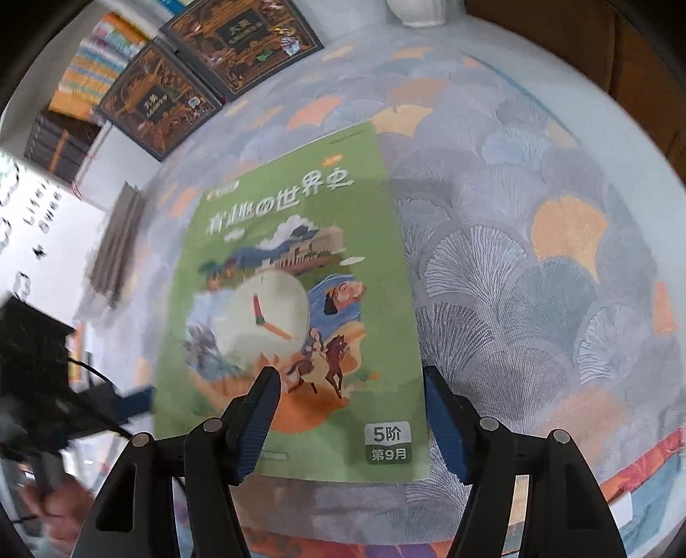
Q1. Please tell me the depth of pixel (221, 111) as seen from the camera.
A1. Roughly 35.6 cm from the viewpoint.

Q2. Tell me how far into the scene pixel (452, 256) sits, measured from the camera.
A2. That's 12.3 cm.

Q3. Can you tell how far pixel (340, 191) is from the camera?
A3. Estimated at 14.8 cm.

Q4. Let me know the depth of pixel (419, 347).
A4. Pixel (419, 347) sits about 11.0 cm away.

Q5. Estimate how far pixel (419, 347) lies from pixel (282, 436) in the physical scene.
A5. Approximately 7.7 cm.

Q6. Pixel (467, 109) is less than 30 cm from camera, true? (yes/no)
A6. yes

